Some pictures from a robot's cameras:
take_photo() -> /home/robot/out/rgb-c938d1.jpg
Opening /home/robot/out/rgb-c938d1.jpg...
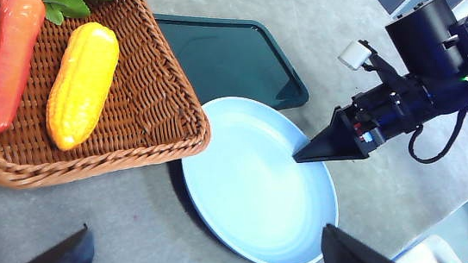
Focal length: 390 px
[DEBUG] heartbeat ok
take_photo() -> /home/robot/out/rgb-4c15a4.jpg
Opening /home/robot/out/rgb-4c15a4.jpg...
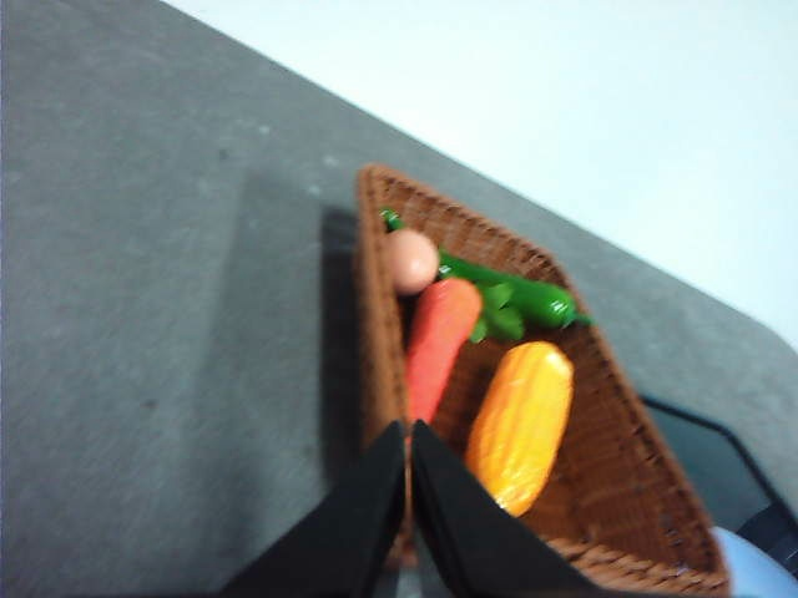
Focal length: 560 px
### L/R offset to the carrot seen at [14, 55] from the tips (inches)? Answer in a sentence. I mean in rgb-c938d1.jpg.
To line the gripper up with the carrot seen at [14, 55], it needs to move 6.4 inches left.

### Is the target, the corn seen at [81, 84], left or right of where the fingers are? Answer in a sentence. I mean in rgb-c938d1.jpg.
For alignment with the corn seen at [81, 84], the direction of travel is left.

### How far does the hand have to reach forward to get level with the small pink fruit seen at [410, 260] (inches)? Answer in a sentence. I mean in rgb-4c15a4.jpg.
Projected onto the approach axis, the distance from the fingertips to the small pink fruit seen at [410, 260] comes to 9.9 inches.

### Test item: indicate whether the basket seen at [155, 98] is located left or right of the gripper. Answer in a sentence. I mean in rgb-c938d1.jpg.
To center on the basket seen at [155, 98], the arm must translate left.

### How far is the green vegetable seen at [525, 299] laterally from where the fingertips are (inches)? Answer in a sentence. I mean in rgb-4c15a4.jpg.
The lateral shift required before the jaws line up with the green vegetable seen at [525, 299] is 3.3 inches right.

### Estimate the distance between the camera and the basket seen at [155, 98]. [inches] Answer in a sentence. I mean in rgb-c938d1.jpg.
The basket seen at [155, 98] has a depth from the camera of 15.3 inches.

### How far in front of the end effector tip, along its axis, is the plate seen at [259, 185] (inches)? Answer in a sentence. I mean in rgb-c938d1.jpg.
Measured along the approach axis, the fingertips are short of the plate seen at [259, 185] by 11.5 inches.

